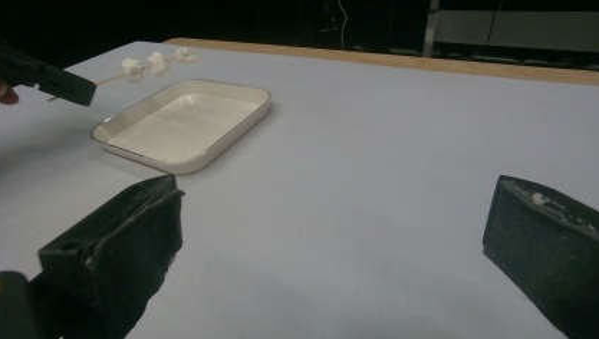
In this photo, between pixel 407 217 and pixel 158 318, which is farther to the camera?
pixel 407 217

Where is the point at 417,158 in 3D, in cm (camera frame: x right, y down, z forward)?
(9.8, -0.9, 26.0)

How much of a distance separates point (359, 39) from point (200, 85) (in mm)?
1617

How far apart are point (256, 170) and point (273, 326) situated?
13.7 centimetres

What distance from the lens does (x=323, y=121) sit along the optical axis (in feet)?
1.06

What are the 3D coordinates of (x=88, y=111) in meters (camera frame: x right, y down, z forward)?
(-0.274, -0.076, 0.403)

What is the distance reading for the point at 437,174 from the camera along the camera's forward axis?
243mm

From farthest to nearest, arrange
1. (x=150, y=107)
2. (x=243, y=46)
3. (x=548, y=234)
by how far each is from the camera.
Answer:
(x=243, y=46) > (x=150, y=107) > (x=548, y=234)

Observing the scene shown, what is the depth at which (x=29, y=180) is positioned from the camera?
0.29 m

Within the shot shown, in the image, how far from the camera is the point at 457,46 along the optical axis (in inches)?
62.74

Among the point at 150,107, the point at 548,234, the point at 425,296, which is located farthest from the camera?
the point at 150,107

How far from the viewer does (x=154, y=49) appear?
0.60m

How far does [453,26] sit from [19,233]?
1778mm

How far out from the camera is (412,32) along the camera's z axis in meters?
1.63

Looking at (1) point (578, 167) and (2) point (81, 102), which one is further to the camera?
(2) point (81, 102)

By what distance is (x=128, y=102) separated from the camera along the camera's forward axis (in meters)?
0.41

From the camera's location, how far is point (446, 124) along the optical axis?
0.30 metres

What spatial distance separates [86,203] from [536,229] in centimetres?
29.6

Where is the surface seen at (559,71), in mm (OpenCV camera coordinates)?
(332, -126, 395)

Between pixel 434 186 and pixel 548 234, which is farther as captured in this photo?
pixel 434 186

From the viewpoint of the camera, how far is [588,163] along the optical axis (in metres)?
0.23

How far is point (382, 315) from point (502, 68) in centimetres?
40.0

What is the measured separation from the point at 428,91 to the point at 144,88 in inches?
15.04
